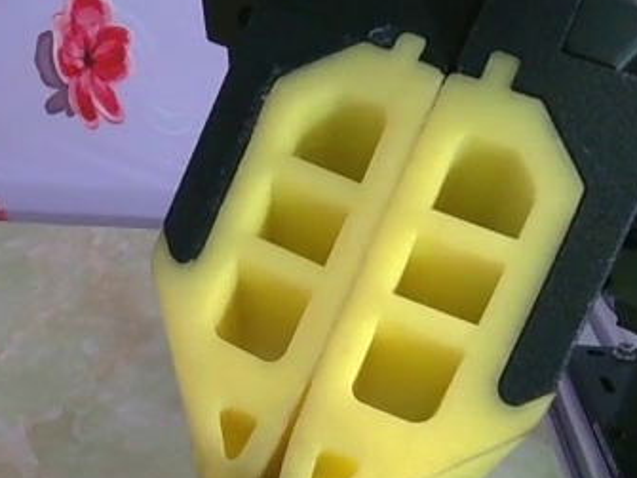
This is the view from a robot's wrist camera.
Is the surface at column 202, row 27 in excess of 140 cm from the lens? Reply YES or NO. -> NO
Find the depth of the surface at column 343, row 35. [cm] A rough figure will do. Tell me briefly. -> Estimated at 10 cm.
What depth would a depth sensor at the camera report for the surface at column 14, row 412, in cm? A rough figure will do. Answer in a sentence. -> The camera is 42 cm from the surface at column 14, row 412.
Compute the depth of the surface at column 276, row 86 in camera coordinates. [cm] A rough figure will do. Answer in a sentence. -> The surface at column 276, row 86 sits about 10 cm away.
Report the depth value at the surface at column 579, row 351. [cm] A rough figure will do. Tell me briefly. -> 49 cm, roughly.
